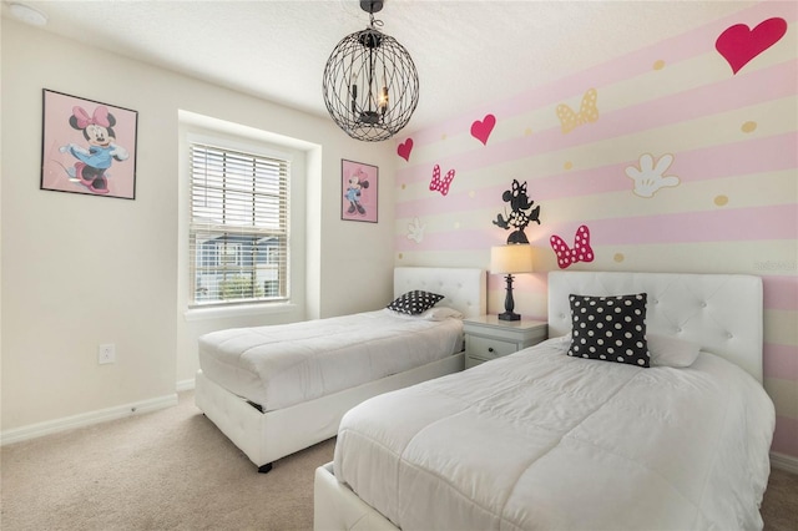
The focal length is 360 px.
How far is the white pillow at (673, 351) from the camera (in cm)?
187.3
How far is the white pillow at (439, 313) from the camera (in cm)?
317.2
